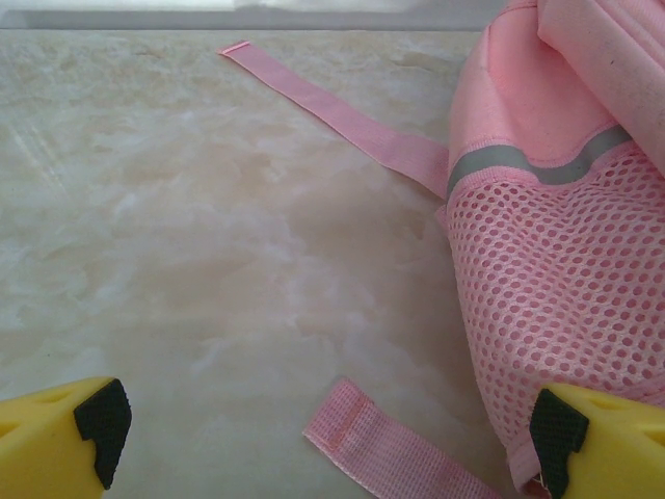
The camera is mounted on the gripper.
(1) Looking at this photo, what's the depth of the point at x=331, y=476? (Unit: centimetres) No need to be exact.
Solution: approximately 14 cm
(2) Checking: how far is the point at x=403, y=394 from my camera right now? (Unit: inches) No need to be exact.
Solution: approximately 6 in
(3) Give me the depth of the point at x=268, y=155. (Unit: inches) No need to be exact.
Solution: approximately 10 in
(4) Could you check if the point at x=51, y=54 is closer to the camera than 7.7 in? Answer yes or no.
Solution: no
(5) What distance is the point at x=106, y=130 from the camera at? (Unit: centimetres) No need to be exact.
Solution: approximately 26 cm
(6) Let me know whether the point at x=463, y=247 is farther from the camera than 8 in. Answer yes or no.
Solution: no
